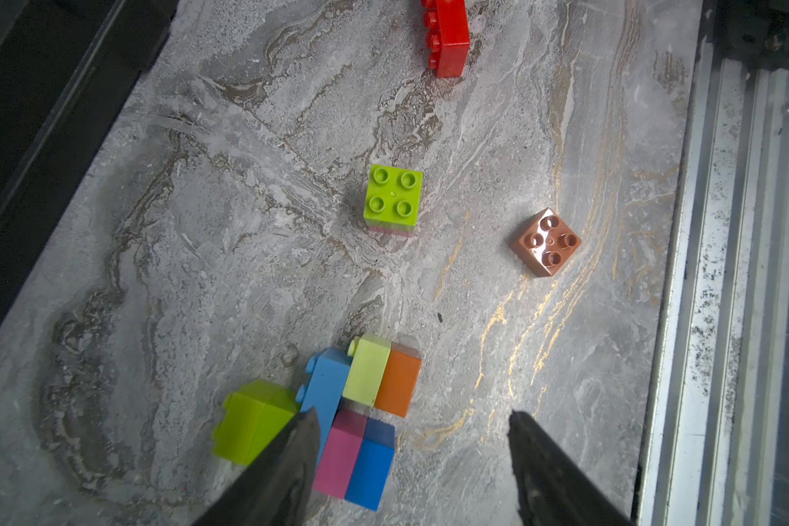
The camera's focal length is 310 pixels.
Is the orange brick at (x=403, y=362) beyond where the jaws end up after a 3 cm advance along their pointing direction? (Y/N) Y
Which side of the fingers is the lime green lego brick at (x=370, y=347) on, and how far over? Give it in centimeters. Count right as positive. -2.5
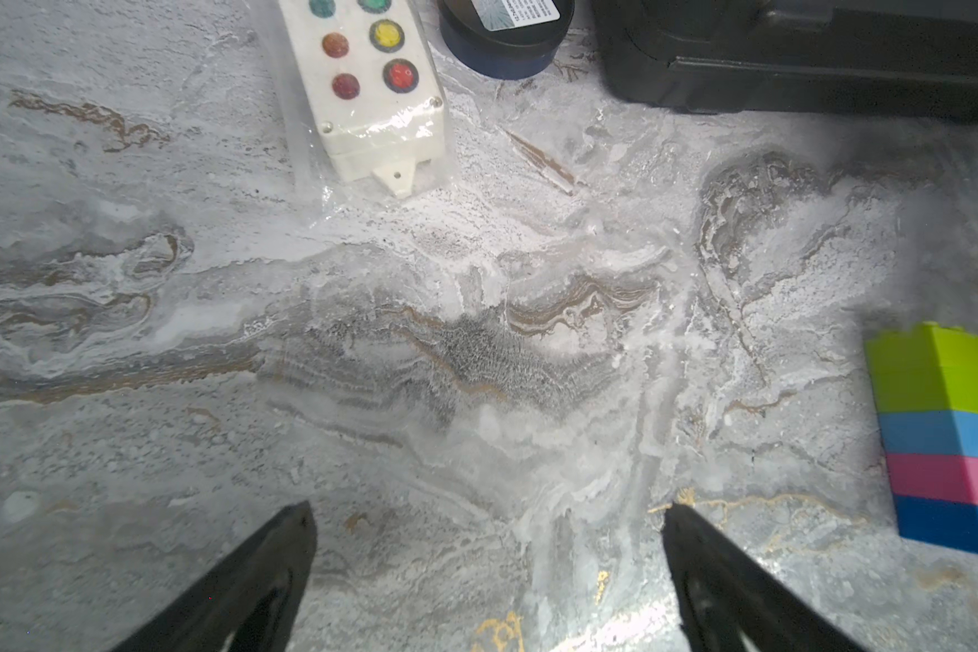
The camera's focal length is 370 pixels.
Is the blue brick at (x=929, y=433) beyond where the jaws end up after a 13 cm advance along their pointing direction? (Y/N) N
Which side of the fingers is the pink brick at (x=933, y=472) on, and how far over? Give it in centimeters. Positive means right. +21.0
